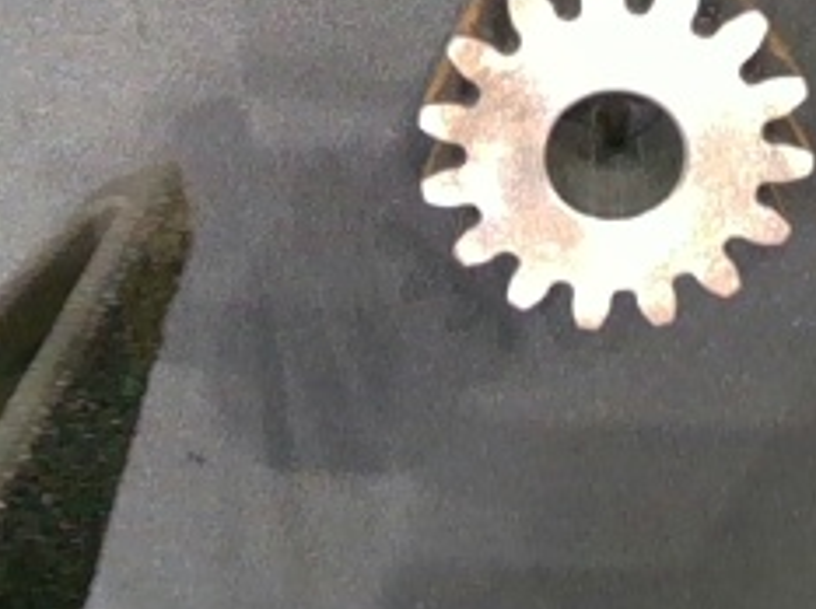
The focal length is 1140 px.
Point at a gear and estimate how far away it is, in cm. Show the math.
Location: (621, 57)
Edge pixels: (447, 64), (756, 187)
Apparent span = sqrt((756 - 447)**2 + (187 - 64)**2) = 333 px
Real span ~ 3.5 cm
Distance = focal length * real span / apparent span = 1140 * 3.5 / 333 = 12.0 cm
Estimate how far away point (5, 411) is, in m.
0.089
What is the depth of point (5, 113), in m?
0.151
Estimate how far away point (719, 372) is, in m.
0.163
